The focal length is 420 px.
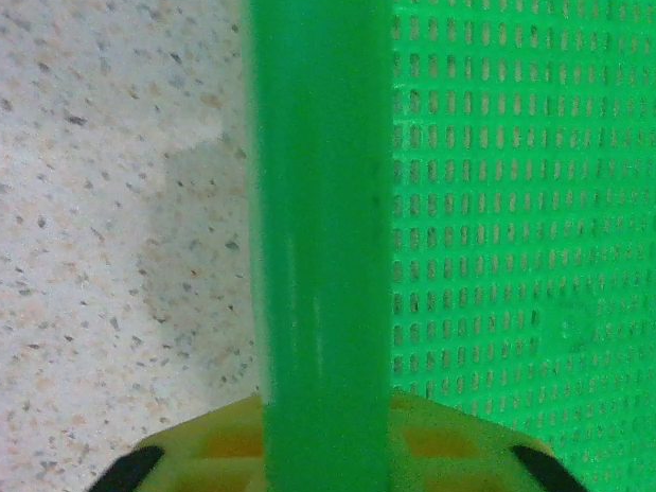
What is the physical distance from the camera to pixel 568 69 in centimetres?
15.0

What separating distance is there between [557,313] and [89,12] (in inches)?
7.47

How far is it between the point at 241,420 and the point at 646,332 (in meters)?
0.182

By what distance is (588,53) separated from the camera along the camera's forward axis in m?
0.151

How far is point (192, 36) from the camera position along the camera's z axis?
12.7cm

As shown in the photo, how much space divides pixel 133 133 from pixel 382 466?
0.117 meters

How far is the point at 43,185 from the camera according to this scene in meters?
0.123

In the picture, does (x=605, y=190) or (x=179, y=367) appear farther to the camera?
(x=605, y=190)

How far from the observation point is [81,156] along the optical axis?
12.4 cm

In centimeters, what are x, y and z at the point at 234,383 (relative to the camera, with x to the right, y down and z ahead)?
(-3.3, 4.8, 14.6)

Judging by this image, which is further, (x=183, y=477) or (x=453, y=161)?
(x=453, y=161)

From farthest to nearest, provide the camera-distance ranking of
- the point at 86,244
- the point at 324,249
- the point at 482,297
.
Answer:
1. the point at 482,297
2. the point at 86,244
3. the point at 324,249

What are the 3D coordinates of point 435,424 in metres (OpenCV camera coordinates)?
(0.018, 0.030, 0.070)

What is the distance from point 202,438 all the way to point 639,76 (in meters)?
0.192

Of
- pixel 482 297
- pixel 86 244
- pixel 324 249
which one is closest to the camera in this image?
pixel 324 249

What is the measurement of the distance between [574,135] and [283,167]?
0.147m

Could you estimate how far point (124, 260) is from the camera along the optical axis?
13.1 cm

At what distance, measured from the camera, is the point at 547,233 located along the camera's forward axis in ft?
0.512

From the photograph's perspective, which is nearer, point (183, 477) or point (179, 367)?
point (183, 477)

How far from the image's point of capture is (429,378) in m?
0.149

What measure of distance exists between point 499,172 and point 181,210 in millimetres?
110

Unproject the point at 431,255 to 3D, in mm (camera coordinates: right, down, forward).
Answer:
(36, 3, 145)

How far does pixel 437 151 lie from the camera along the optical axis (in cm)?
14.1
